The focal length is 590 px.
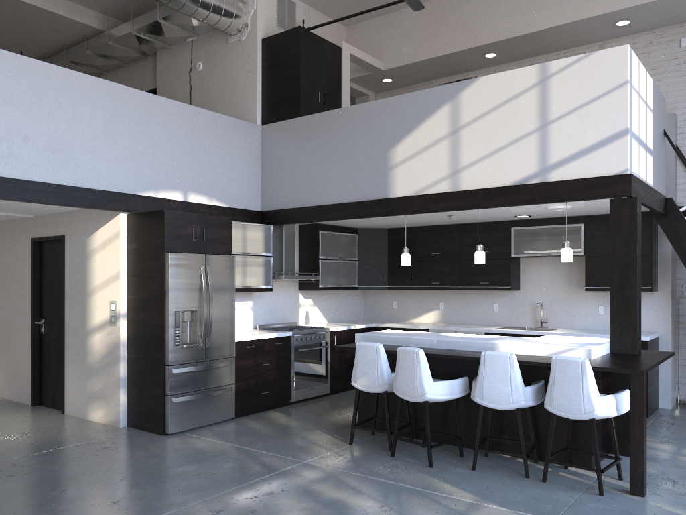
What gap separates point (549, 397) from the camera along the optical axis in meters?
4.32

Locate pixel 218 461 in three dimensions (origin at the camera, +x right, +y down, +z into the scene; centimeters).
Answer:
(-103, 160, 489)

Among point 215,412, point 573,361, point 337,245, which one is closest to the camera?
point 573,361

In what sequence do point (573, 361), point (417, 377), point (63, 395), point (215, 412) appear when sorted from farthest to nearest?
point (63, 395) > point (215, 412) > point (417, 377) > point (573, 361)

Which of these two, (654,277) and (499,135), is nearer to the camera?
(499,135)

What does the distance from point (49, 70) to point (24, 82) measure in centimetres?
28

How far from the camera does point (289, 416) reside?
6.50 m

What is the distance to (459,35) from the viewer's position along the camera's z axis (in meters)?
8.10

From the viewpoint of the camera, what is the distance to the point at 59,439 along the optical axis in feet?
18.3

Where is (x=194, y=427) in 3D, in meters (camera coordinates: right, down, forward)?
(-1.47, 1.60, 5.90)

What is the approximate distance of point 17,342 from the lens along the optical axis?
7.37 m

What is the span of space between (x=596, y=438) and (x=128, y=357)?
14.5ft

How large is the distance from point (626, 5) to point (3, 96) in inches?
261

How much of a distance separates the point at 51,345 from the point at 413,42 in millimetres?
6255

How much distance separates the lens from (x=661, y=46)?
736 cm

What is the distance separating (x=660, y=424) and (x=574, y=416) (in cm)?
262

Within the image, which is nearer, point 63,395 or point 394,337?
point 394,337

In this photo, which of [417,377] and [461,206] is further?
[461,206]

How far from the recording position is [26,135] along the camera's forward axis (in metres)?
5.32

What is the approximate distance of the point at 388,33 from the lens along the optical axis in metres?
8.80

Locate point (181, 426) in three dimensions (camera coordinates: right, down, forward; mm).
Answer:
(-1571, 1559, 5790)

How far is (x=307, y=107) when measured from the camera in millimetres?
7463

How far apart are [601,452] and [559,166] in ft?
8.18
